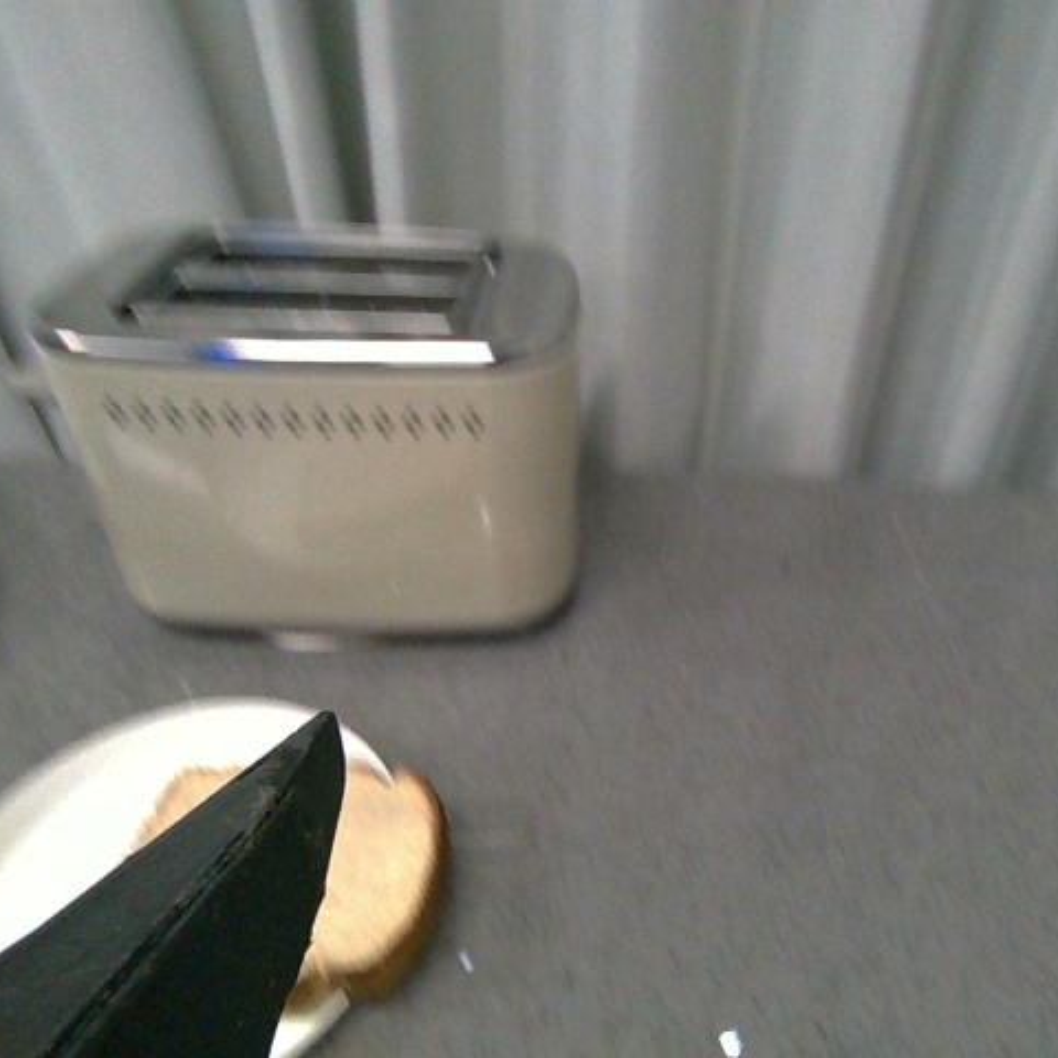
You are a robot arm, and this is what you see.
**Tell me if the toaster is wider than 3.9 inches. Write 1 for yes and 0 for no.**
1

